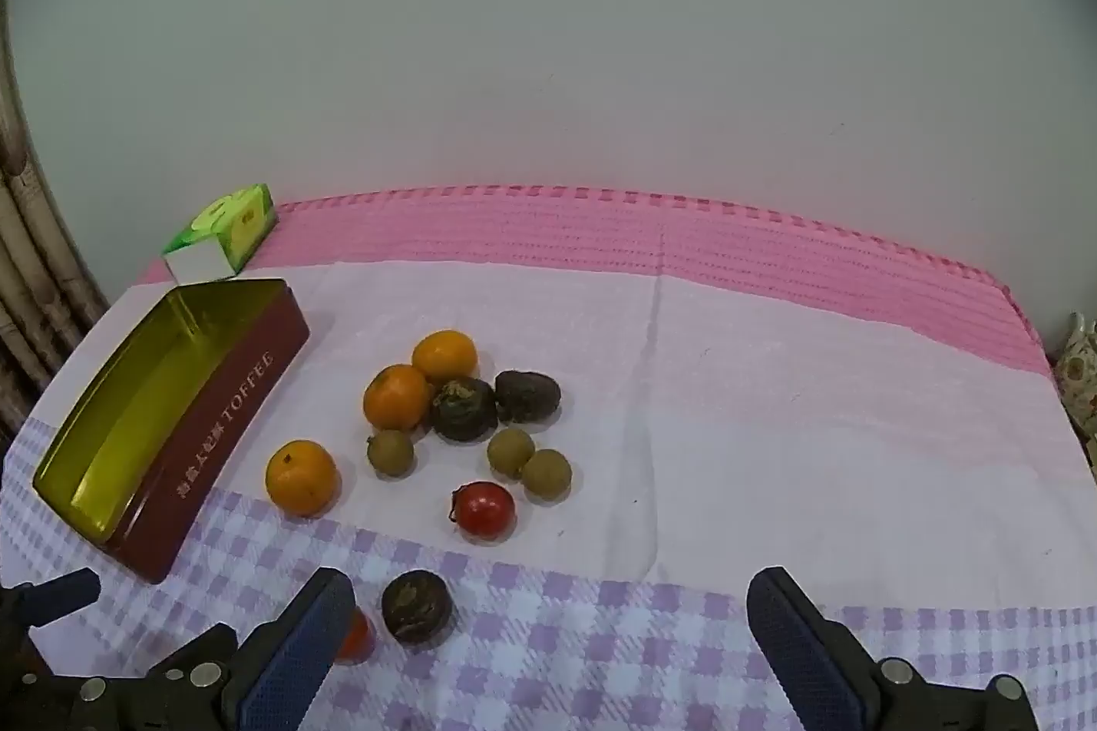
Would a finger opening of 0.9 inches be wide enough for the dark fruit seen at (462, 407)? Write 1 for yes and 0 for no.
0
With the gripper camera fixed, should the orange fruit seen at (300, 476) be shifted right or left to centre it horizontally?
Right
